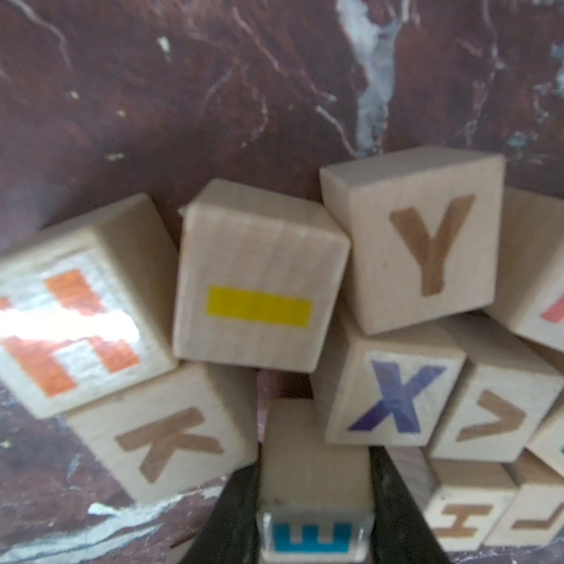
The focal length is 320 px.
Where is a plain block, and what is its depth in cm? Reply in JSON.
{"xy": [266, 245], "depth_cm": 5.8}
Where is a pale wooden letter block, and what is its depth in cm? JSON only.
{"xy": [413, 202], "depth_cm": 5.9}
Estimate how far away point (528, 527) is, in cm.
10.9
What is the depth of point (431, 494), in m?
0.09
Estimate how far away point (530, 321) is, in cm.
7.4
